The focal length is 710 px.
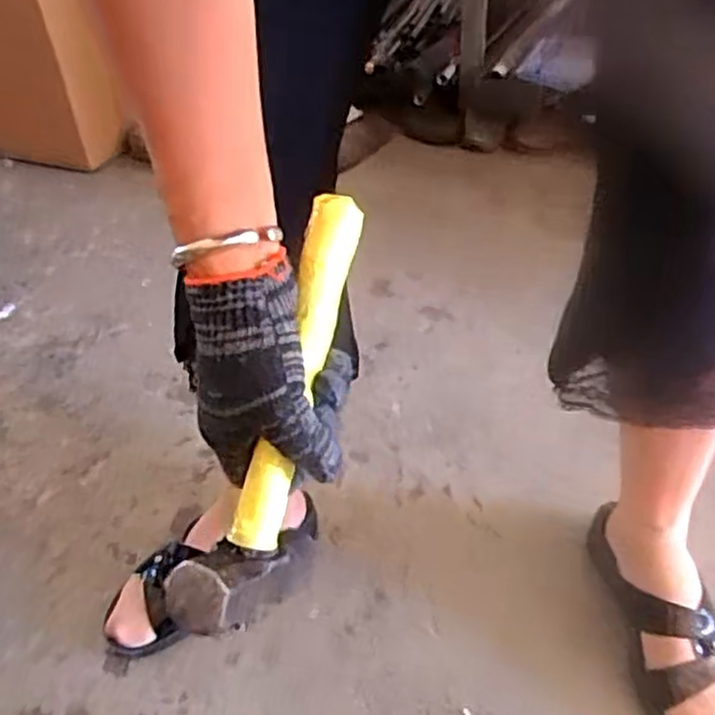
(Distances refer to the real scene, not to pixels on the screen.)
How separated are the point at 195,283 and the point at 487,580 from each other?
51.4 centimetres

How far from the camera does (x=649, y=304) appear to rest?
53.4 cm

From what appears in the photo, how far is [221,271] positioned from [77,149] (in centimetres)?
197.3

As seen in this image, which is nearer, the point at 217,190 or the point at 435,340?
the point at 217,190

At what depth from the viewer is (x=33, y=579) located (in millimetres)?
761

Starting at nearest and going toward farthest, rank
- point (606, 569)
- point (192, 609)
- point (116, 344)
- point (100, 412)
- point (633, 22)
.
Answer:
1. point (192, 609)
2. point (633, 22)
3. point (606, 569)
4. point (100, 412)
5. point (116, 344)

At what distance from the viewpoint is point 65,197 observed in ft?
4.704

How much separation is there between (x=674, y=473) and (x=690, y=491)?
0.025m

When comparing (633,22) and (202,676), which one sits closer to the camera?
(633,22)

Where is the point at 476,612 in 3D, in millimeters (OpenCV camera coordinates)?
(119, 255, 716)

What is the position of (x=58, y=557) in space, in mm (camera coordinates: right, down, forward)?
(-327, 219, 782)

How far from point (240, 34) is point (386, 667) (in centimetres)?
55.5

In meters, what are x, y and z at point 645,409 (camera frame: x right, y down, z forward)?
(0.225, 0.040, 0.560)

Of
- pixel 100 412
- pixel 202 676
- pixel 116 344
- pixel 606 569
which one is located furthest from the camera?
pixel 116 344

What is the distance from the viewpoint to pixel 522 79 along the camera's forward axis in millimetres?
1359

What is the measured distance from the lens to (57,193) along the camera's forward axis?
144.9 centimetres

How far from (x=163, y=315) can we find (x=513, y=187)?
625 mm

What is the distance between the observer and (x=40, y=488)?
33.95 inches

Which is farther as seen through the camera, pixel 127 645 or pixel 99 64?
pixel 99 64

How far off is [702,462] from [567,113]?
3.036 feet

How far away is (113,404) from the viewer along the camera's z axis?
97.2 cm

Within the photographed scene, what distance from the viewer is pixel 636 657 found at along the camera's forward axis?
2.190ft

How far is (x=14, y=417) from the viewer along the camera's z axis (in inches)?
37.75
